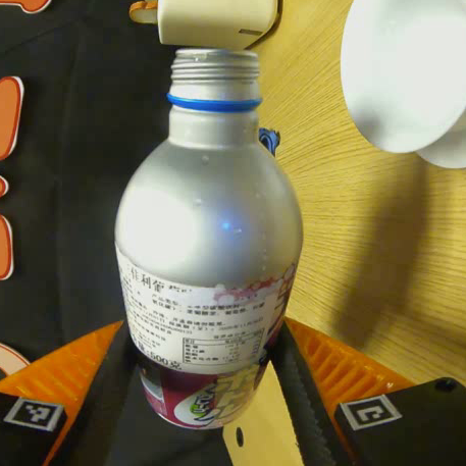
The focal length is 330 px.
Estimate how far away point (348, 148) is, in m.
0.223
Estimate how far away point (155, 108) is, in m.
0.533
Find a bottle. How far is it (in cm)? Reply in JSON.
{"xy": [207, 221], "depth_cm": 7.9}
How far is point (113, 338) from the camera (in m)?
0.119
